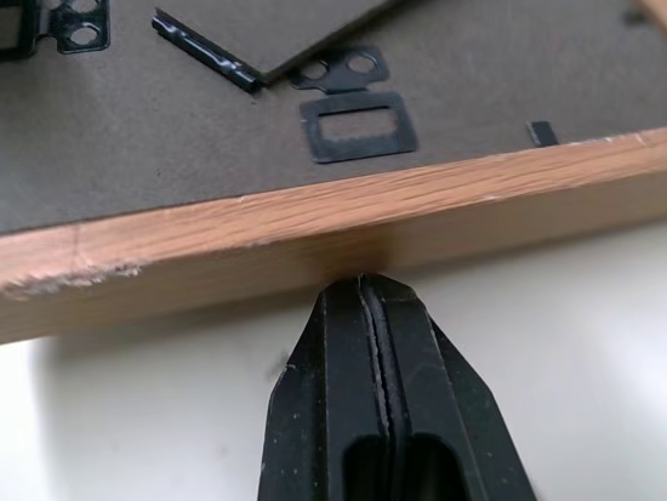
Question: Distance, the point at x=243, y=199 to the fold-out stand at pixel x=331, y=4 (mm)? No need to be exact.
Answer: The point at x=243, y=199 and the fold-out stand at pixel x=331, y=4 sit about 63 mm from each other.

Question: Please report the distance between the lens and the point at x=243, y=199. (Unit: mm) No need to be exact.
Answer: The range from the camera to the point at x=243, y=199 is 77 mm.

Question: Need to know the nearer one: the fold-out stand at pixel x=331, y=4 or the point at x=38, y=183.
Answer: Of the point at x=38, y=183 and the fold-out stand at pixel x=331, y=4, the one nearer the lens is the point at x=38, y=183.

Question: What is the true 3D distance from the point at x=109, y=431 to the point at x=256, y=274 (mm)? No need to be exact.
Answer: The 3D distance between the point at x=109, y=431 and the point at x=256, y=274 comes to 49 mm.

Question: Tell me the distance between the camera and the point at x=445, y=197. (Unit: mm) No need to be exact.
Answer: The point at x=445, y=197 lies at roughly 81 mm from the camera.

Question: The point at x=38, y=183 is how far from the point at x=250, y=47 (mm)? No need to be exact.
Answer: The distance from the point at x=250, y=47 to the point at x=38, y=183 is 52 mm.

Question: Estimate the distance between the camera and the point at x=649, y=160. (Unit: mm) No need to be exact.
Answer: In this image, the depth of the point at x=649, y=160 is roughly 91 mm.

